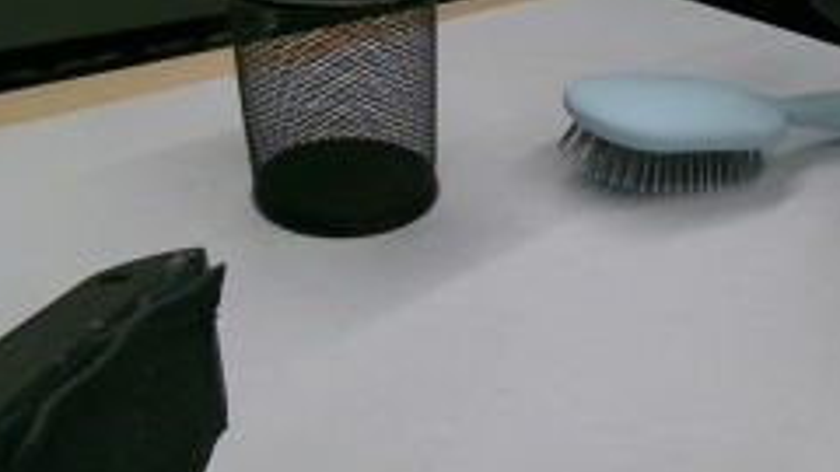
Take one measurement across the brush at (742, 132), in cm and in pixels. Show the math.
Physical size ≈ 4.9 cm
Edges: (742, 89), (742, 183)
Size in pixels = 183 - 89 = 94 px
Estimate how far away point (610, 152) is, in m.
0.374
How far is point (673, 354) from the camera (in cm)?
27.6
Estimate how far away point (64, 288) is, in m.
0.277
